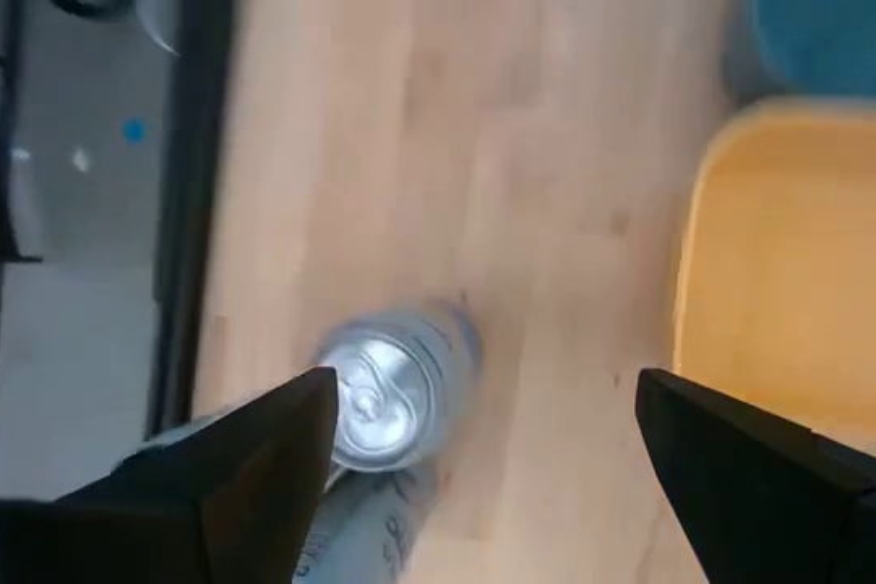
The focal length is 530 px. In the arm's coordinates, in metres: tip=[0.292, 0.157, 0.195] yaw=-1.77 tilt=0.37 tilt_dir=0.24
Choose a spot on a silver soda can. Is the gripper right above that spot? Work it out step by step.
Silver soda can: at (403, 354)
Going straight down, the gripper lands at: (527, 324)
Offset right in the picture ≈ -0.043 m
Offset up in the picture ≈ -0.004 m
Picture right, in the arm's axes = (cos(yaw), sin(yaw)) = (cos(-1.77), sin(-1.77)) = (-0.198, -0.980)
Picture up, in the arm's axes = (-sin(yaw), cos(yaw)) = (0.980, -0.198)
Move = offset right × picture right + offset up × picture up = -0.043 × (-0.198, -0.980) + (-0.004) × (0.980, -0.198) = (0.005, 0.043) m
Target = tip + move = (0.292, 0.157) + (0.005, 0.043) = (0.297, 0.200) m
Length of the move = √(0.005² + 0.043²) = 0.043 m
Lined up (within 0.02 m)? 0.043 ≥ 0.02, so no
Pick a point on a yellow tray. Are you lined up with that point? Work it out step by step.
Yellow tray: at (821, 299)
Going straight down, the gripper lands at: (527, 324)
Offset right in the picture ≈ 0.159 m
Offset up in the picture ≈ 0.014 m
Picture right, in the arm's axes = (cos(yaw), sin(yaw)) = (cos(-1.77), sin(-1.77)) = (-0.198, -0.980)
Picture up, in the arm's axes = (-sin(yaw), cos(yaw)) = (0.980, -0.198)
Move = offset right × picture right + offset up × picture up = 0.159 × (-0.198, -0.980) + 0.014 × (0.980, -0.198) = (-0.018, -0.159) m
Target = tip + move = (0.292, 0.157) + (-0.018, -0.159) = (0.274, -0.002) m
Length of the move = √((-0.018)² + (-0.159)²) = 0.160 m
Lined up (within 0.02 m)? 0.160 ≥ 0.02, so no
